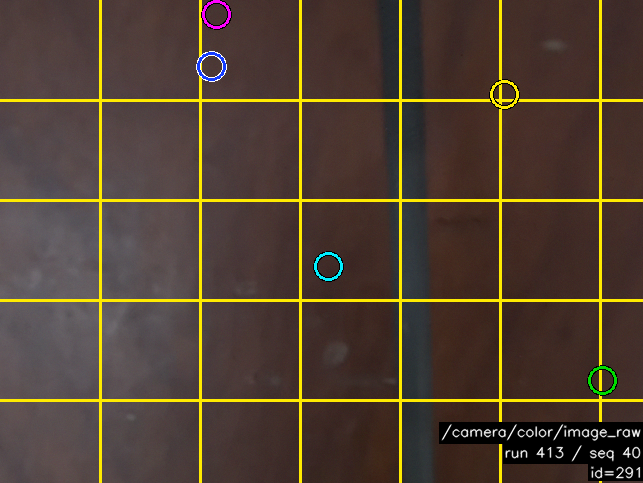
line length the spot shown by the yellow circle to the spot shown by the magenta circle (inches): 1.3
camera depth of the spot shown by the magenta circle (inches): 3.1
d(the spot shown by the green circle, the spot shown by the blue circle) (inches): 2.4
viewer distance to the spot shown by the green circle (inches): 3.4
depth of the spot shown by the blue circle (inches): 3.2
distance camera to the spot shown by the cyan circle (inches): 3.4
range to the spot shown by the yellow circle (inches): 3.1
